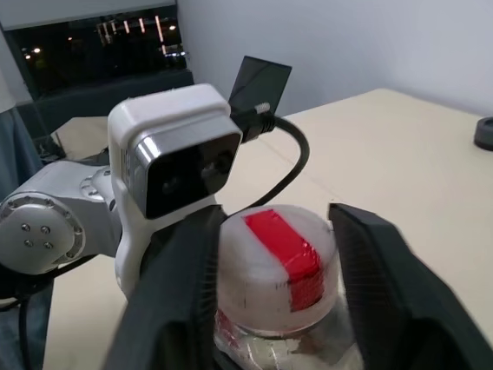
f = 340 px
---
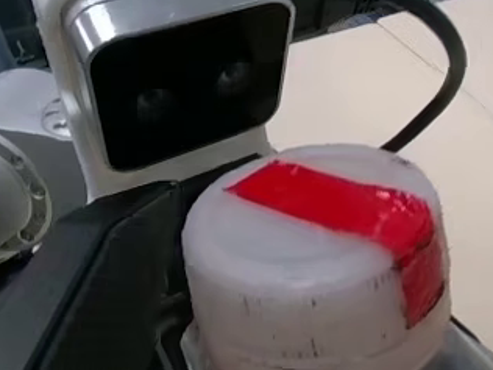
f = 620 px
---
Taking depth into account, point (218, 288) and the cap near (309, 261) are 0.5 in apart.
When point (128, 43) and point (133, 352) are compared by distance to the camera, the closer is point (133, 352).
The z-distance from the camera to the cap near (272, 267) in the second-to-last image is 3.9 in.
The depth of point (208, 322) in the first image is 2.6 in.
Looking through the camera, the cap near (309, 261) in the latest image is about 2.9 in away.
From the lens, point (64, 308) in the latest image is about 2.7 in away.
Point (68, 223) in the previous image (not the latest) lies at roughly 7.7 in from the camera.
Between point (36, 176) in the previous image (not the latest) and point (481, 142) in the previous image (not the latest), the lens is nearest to point (36, 176) in the previous image (not the latest).
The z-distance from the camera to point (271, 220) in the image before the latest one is 4.6 in.
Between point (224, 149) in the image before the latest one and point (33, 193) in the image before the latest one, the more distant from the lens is point (33, 193) in the image before the latest one.
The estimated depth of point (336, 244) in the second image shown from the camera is 2.9 in.
